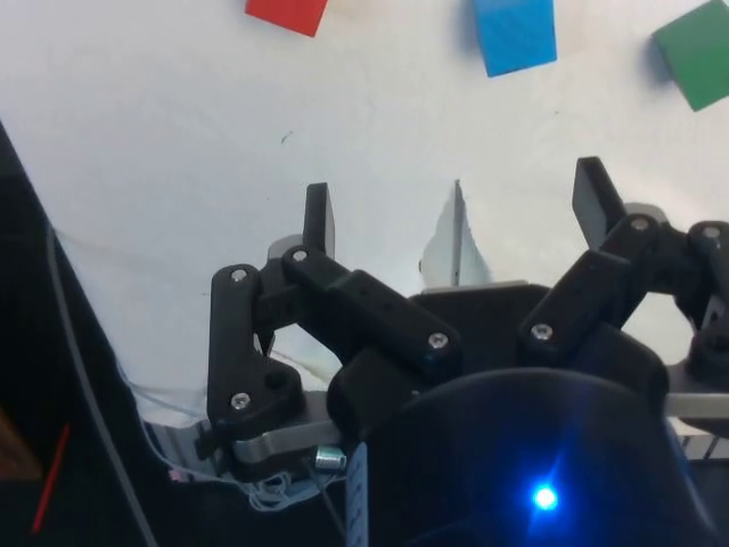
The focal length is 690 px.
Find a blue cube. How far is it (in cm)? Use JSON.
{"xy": [517, 39], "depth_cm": 47.5}
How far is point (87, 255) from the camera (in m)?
0.69
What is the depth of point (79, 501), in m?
1.05
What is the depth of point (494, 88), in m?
0.56
